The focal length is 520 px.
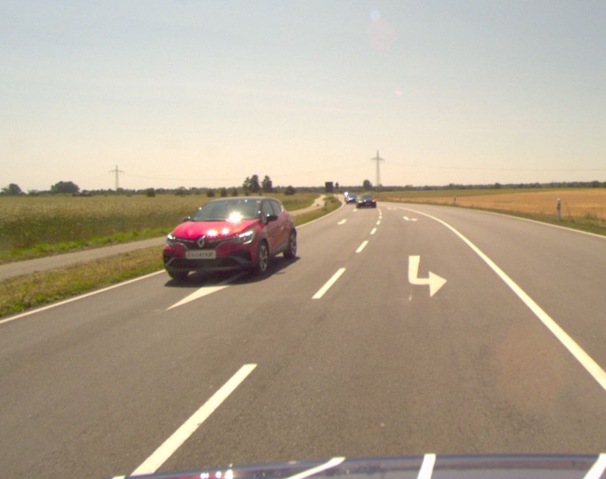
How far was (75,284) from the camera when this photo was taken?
11.7m

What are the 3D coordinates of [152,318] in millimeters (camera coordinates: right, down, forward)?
(-1975, 1097, 8305)

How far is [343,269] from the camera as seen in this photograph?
11713 mm

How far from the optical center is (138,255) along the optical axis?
56.1 feet

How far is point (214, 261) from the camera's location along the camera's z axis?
10286 mm

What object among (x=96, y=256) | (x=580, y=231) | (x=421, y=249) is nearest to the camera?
(x=421, y=249)

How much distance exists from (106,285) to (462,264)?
7162mm

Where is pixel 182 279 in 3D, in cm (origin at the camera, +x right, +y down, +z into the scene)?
(-207, 72, 1083)

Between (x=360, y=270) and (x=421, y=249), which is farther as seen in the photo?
(x=421, y=249)

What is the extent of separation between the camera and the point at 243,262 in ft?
33.9

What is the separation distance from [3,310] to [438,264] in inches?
301

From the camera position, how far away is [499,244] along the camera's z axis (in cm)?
1436

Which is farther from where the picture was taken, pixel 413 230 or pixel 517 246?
pixel 413 230

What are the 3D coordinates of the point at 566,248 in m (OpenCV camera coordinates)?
(6.89, 0.29, 12.39)

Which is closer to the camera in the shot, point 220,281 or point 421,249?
point 220,281

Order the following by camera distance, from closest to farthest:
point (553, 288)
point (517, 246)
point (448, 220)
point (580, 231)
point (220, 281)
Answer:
point (553, 288) → point (220, 281) → point (517, 246) → point (580, 231) → point (448, 220)

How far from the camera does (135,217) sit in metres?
27.5

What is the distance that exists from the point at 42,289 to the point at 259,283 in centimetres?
424

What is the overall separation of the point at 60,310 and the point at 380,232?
13.3 metres

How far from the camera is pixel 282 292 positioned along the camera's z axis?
955 cm

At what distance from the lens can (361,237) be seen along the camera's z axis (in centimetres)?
1915

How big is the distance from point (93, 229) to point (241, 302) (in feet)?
54.9

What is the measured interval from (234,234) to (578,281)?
6451mm
